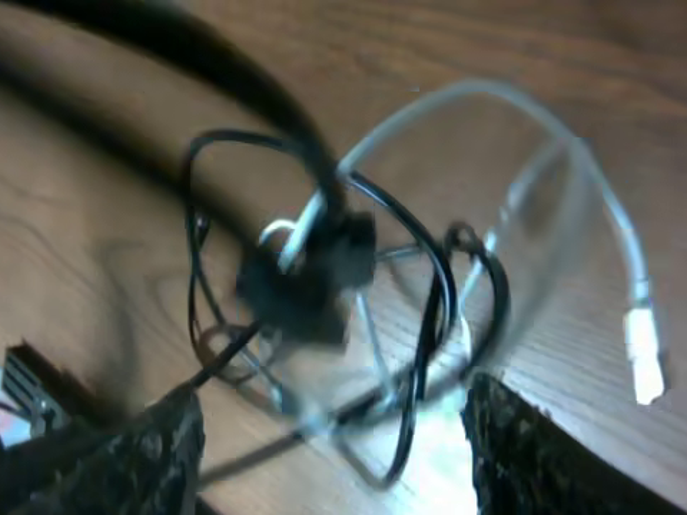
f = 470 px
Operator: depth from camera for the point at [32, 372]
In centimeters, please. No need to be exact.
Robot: ~54 cm
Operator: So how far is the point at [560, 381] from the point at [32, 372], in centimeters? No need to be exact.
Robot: ~57 cm
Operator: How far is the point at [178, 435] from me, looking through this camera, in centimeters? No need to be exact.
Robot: ~8 cm
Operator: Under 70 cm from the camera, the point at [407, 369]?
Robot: yes
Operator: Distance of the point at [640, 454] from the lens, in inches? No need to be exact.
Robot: ~9 in
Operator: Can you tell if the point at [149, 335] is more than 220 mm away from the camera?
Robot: yes
